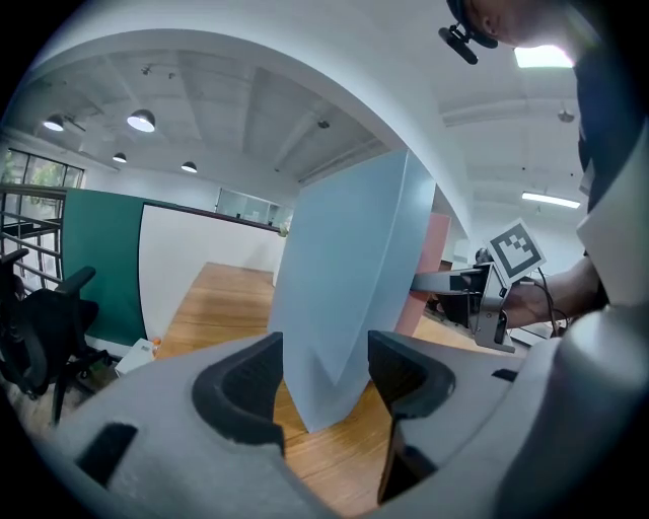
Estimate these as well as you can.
Question: Estimate depth: point x=187, y=198.
A) 3.3 feet
B) 13.1 feet
C) 6.5 feet
Answer: B

Question: Please report the distance between the lens and point x=202, y=158.
A) 12.6 feet
B) 17.9 feet
Answer: A

Question: Who's farther from the camera here, point x=446, y=203 or point x=244, y=202?
A) point x=446, y=203
B) point x=244, y=202
Answer: B

Question: At what distance from the camera does point x=192, y=187 appear?
A) 34.9 feet
B) 21.4 feet
C) 13.1 feet
D) 8.0 feet
Answer: C

Question: What's the depth of point x=354, y=116 in this frame?
A) 5.6 feet
B) 3.5 feet
Answer: B

